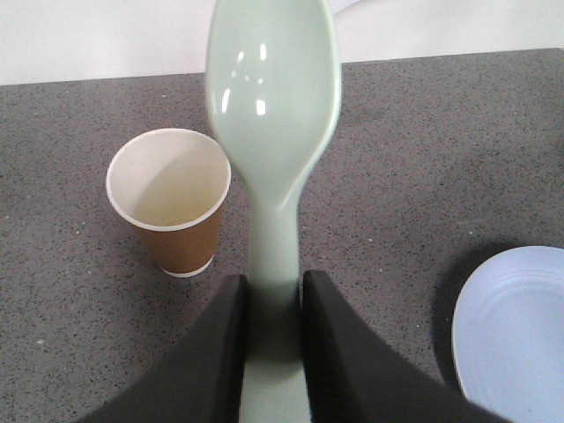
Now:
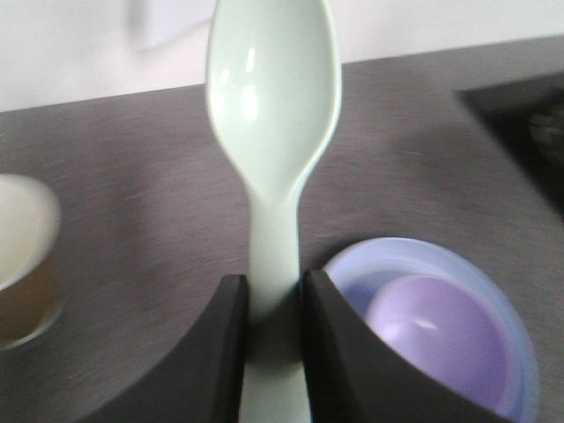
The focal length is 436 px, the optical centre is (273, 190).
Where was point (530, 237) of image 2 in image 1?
out of view
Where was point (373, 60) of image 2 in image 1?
[540, 50]
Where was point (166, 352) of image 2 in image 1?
hidden
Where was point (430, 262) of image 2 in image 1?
out of view
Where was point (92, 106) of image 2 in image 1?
hidden
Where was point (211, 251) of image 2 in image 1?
[350, 231]
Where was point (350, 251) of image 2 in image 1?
[502, 253]
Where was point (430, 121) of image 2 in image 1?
out of view
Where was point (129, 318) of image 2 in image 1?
hidden
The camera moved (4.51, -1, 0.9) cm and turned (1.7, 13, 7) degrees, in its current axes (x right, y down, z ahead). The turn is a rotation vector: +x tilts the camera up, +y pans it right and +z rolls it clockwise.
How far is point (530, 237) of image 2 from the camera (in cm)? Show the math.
In image 1: out of view, so can't triangulate
Depth ≈ 55.4 cm
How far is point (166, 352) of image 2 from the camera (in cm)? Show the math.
In image 1: hidden, so can't triangulate
Depth ≈ 37.9 cm
